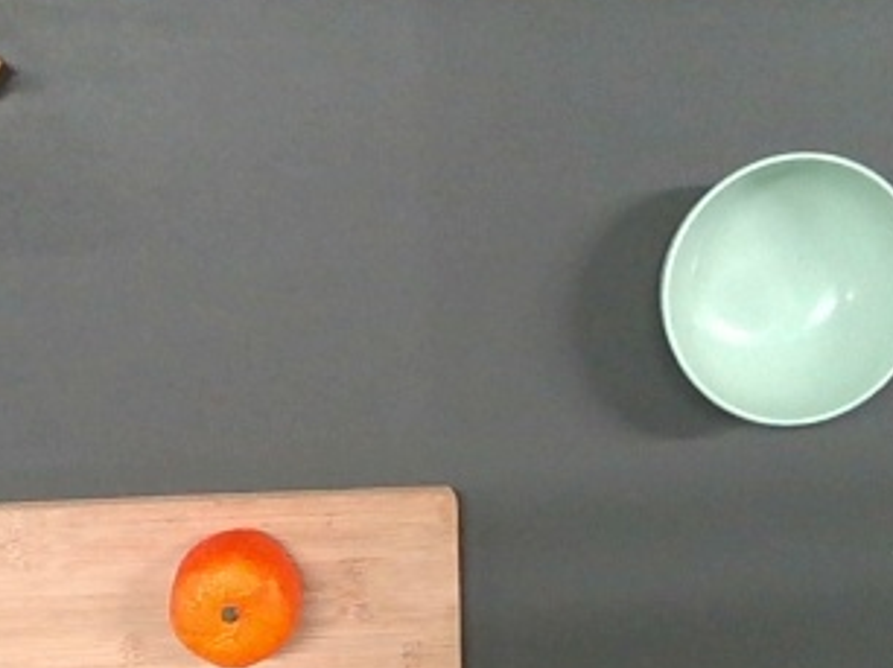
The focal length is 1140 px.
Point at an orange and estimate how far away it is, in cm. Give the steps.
Location: (237, 596)
Edges: (188, 646), (285, 549)
Size in pixels = √((285 − 188)² + (646 − 549)²) = 137 px
Real size ≈ 7.1 cm
Distance from the camera = focal length × real size ÷ size in pixels = 1140 × 7.1 ÷ 137 = 59.1 cm
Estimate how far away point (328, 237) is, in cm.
60.1
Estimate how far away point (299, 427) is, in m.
0.620
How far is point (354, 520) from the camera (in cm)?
61.6
